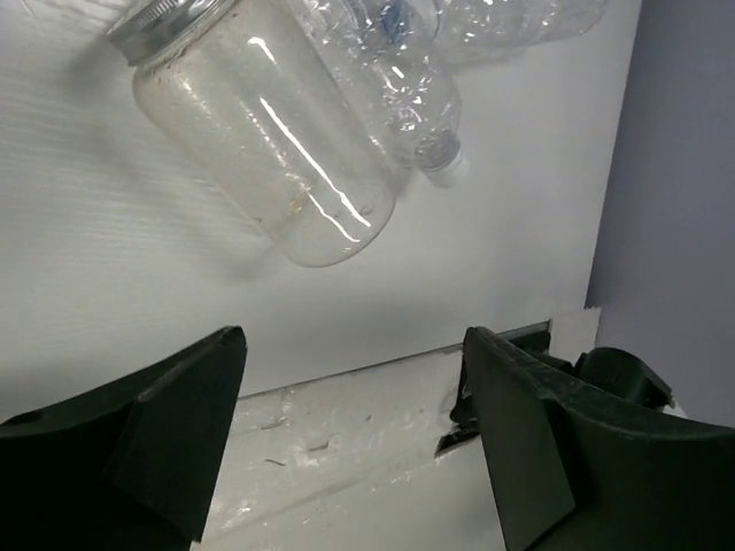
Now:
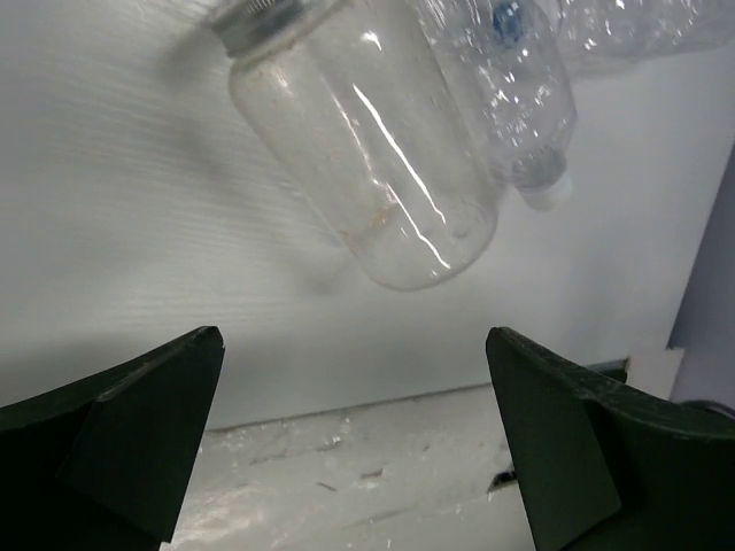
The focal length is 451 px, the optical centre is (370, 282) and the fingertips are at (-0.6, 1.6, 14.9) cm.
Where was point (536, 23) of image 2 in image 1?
[410, 21]
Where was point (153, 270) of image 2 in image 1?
[80, 273]
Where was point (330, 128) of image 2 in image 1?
[236, 125]
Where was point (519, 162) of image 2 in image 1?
[419, 146]
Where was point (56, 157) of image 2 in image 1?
out of view
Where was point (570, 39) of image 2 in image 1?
[454, 32]
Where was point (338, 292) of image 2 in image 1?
[262, 276]
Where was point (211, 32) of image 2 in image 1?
[110, 44]
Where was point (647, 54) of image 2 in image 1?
[519, 43]
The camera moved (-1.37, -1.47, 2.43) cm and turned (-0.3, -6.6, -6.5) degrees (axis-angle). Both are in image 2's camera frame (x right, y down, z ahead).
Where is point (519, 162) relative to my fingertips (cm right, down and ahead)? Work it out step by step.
Same point in image 1: (419, 146)
Lens distortion: small
Without the rotation = (419, 146) rotated by (0.3, 6.6, 6.5) degrees = (488, 150)
Shift in x = 488 - 519 = -31 px
Pixels from centre = 488 - 370 = 118 px
Depth = (focal length * move right - pixels from centre * move ahead) / shift = (451 * (-1.37) - 118 * 2.43) / (-31) = (-617.87 - 286.74) / (-31) = -904.61 / (-31) = 29.2 cm
Right of the camera = (x - centre x) * depth / focal length = (519 - 370) * 29.2 / 451 = 9.6 cm
Down from the camera = (y - centre y) * depth / focal length = (162 - 282) * 29.2 / 451 = -7.8 cm
Offset = (right, down, depth) - fingertips = (9.6, -7.8, 29.2) - (-0.6, 1.6, 14.9) = (10.2, -9.4, 14.3) cm
Would the fingertips close on that exact spot? no
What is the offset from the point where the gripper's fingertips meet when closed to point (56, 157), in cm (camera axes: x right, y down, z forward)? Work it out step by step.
Same point in image 1: out of view, so can't triangulate
Depth: about 15.3 cm
Right of the camera: about -10.8 cm
Down from the camera: about -4.3 cm
Offset = (right, down, depth) - fingertips = (-10.8, -4.3, 15.3) - (-0.6, 1.6, 14.9) = (-10.2, -5.9, 0.4) cm
Would the fingertips close on that exact spot? no
